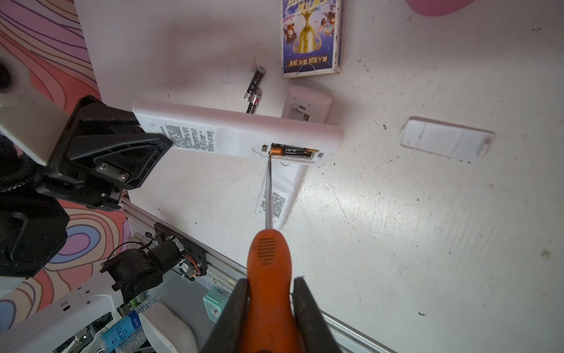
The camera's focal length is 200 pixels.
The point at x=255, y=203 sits 32.3 centimeters from the camera.
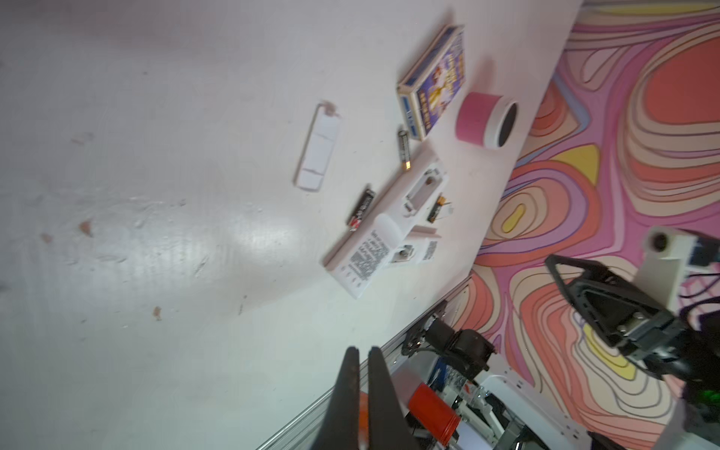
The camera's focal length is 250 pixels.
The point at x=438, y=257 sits 51.9 centimeters from the camera.
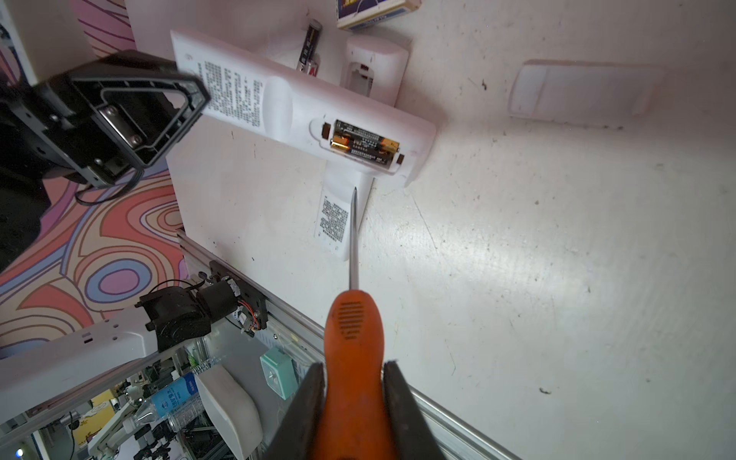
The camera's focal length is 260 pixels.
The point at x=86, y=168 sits 18.4 centimeters from the camera.
